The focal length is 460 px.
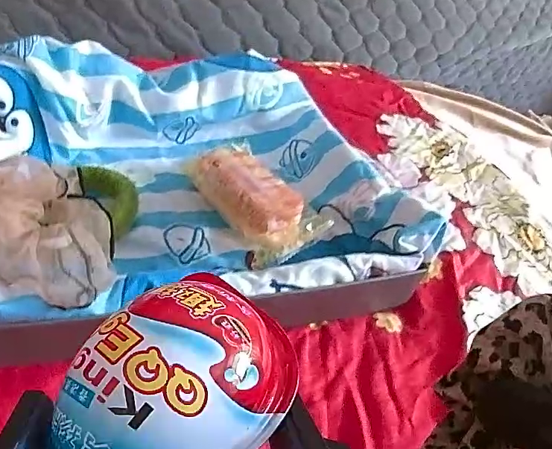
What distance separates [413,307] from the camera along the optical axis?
32.1cm

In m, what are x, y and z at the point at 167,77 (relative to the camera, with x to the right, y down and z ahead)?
(-0.089, -0.130, 0.380)

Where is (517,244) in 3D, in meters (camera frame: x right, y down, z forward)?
(0.245, 0.012, 0.418)

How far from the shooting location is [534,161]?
0.730 metres

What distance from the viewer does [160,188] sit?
1.129ft

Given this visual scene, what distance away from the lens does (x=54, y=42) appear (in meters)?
0.321

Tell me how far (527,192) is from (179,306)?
2.176ft

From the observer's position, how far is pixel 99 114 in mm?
349

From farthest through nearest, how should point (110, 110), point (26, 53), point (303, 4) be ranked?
point (303, 4) > point (110, 110) > point (26, 53)

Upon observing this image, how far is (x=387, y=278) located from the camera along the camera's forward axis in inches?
11.28

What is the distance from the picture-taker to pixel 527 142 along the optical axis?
0.786m

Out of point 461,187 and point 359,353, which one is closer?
point 359,353

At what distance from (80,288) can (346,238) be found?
19.8 cm

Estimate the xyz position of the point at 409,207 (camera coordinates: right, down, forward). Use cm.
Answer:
(9.2, -1.3, 30.7)

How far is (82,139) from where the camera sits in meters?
0.354

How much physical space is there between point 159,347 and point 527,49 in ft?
4.046

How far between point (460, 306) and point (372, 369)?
9.5 centimetres

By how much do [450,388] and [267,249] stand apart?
0.156 m

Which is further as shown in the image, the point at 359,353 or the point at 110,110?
the point at 110,110

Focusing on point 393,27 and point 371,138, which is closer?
point 371,138

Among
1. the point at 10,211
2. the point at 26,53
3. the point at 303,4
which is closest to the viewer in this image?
the point at 10,211

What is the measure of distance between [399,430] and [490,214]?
0.925ft

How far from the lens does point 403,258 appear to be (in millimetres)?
286
